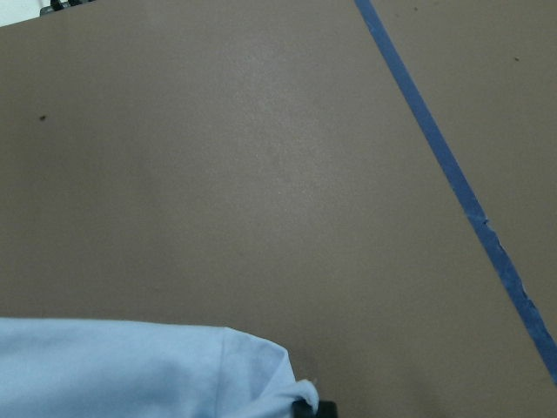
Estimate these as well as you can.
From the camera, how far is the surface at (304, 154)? 23.4 cm.
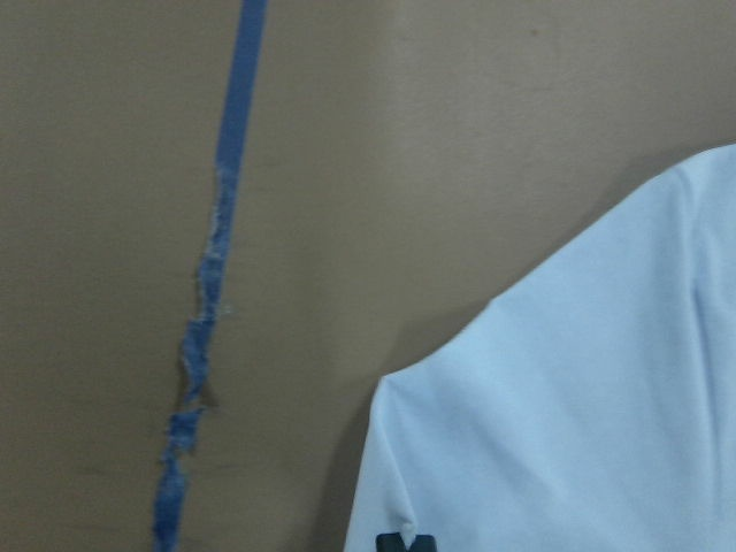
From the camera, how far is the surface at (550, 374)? 20.5 cm.
